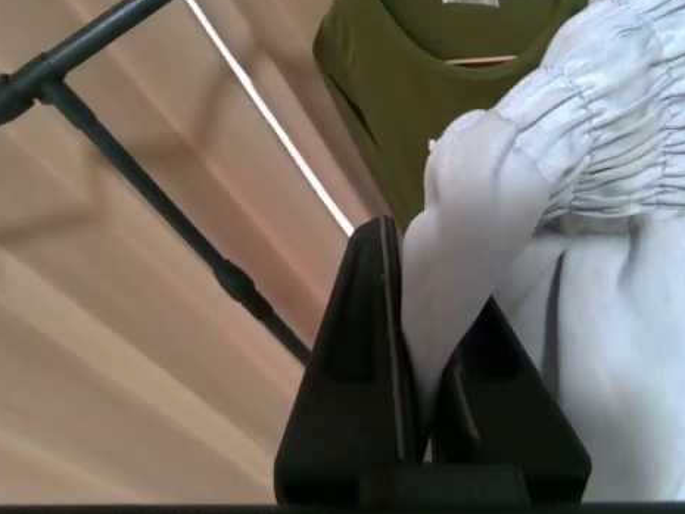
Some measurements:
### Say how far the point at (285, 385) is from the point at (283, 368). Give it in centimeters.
4 cm

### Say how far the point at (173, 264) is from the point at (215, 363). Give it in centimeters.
21 cm

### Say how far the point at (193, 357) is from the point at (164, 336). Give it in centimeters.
7 cm

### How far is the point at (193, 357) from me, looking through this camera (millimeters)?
865 mm

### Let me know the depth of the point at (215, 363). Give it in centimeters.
90 cm

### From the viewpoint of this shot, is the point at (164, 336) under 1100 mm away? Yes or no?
Yes

